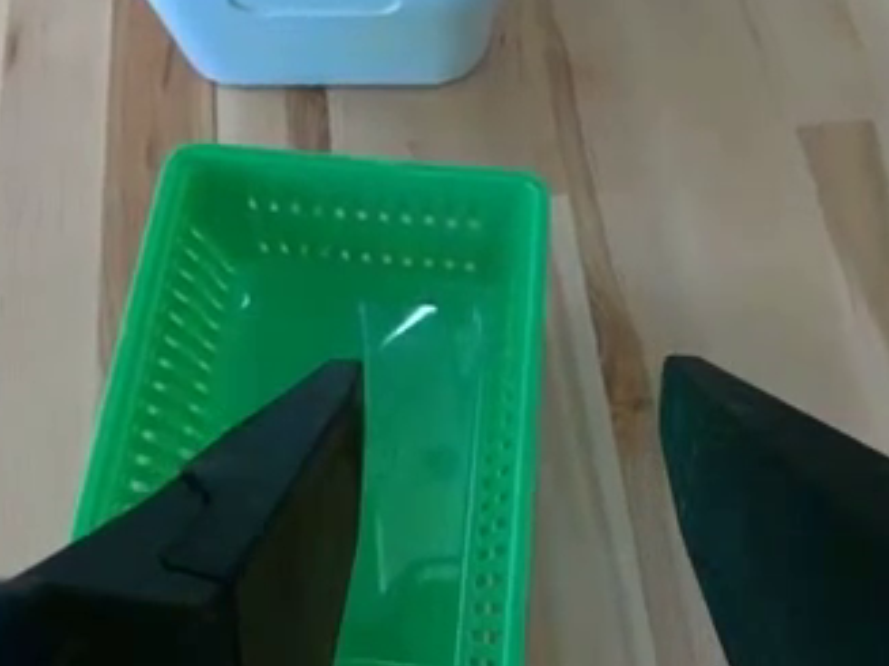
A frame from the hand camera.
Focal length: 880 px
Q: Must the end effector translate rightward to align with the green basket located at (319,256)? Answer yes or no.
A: No.
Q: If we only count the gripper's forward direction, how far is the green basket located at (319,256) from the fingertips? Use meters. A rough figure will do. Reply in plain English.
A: The fingertips would draw level with the green basket located at (319,256) after a forward move of 0.19 m.
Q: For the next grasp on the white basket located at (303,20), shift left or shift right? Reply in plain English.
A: With the gripper as reference, the white basket located at (303,20) sits to the left.
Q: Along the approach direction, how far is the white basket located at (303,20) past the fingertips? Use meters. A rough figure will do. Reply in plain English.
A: Depth-wise, along the approach, the white basket located at (303,20) lies in front of the fingers by 0.22 m.
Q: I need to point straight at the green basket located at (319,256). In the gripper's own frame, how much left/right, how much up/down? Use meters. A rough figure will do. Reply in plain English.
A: The in-plane displacement from the gripper axis to the green basket located at (319,256) amounts to 0.05 m to the left and 0.05 m down.
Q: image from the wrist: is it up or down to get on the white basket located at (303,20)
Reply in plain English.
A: To face the white basket located at (303,20) head-on, the arm should shift in its camera frame up.
